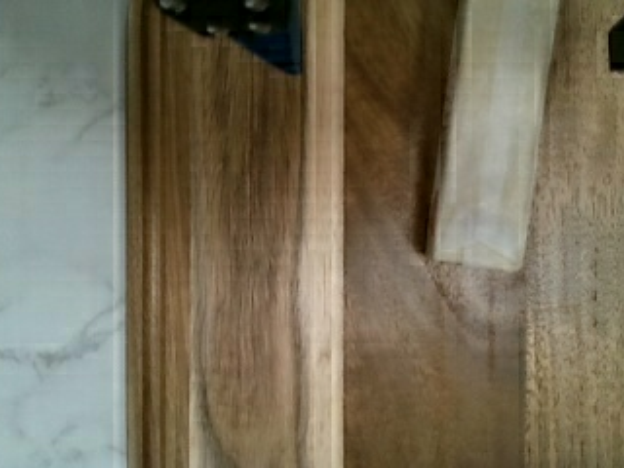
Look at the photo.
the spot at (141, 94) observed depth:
257 millimeters
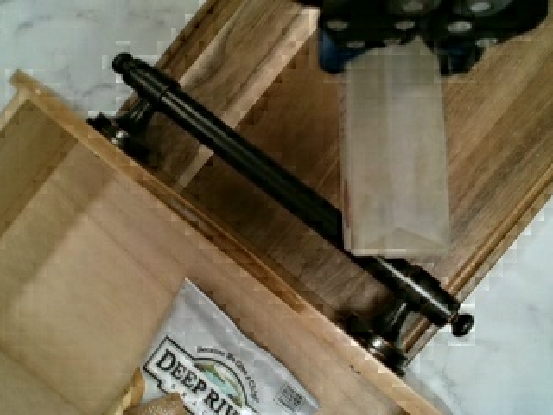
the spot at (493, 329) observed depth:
407 millimeters
